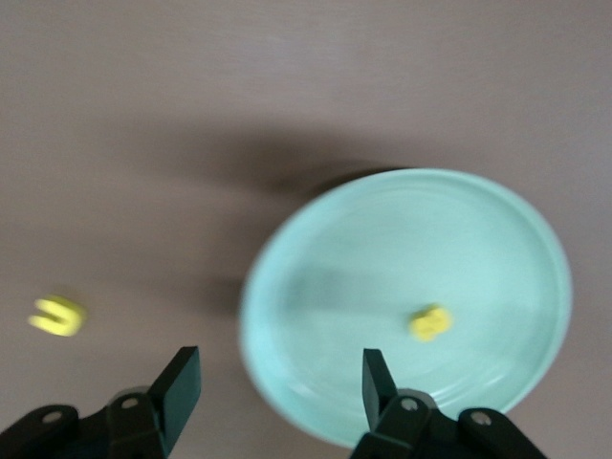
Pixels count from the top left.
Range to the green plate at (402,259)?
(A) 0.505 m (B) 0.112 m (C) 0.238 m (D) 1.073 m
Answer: C
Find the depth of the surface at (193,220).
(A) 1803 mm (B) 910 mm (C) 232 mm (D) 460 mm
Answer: C
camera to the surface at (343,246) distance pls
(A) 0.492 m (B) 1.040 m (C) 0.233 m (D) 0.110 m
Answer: C
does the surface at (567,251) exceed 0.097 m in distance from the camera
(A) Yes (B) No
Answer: A
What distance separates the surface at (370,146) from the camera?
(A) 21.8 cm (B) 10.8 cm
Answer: A
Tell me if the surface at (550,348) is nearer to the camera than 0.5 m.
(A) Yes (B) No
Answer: A
